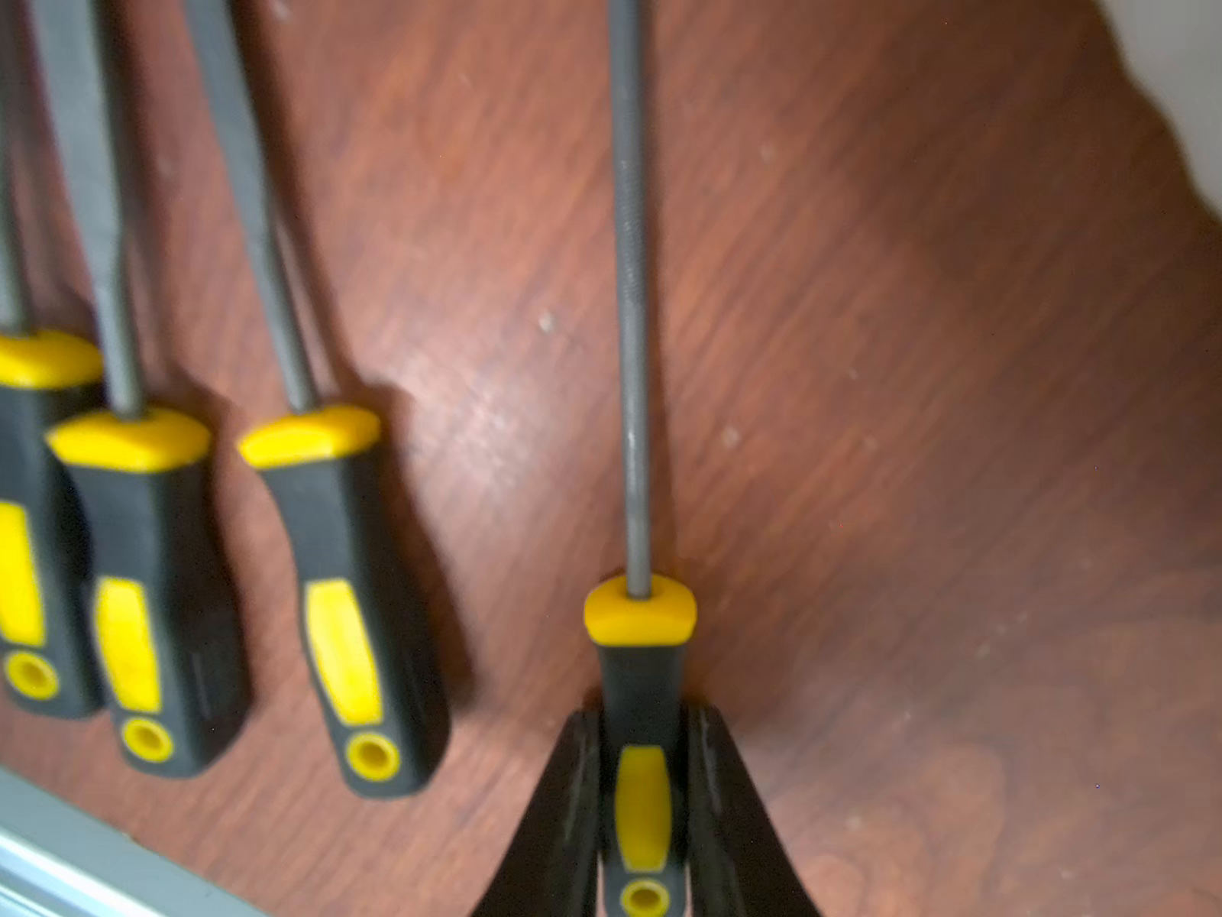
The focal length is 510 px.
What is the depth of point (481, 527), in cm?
8.3
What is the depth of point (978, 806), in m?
0.098
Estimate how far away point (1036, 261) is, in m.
0.069
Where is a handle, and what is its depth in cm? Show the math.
Location: (312, 453)
Endpoints: (303, 413), (420, 788)
Span in pixels = √((420 - 303)² + (788 - 413)²) = 393 px
Real span ≈ 5.8 cm
Depth = focal length · real span / span in pixels = 510 · 5.8 / 393 = 7.5 cm
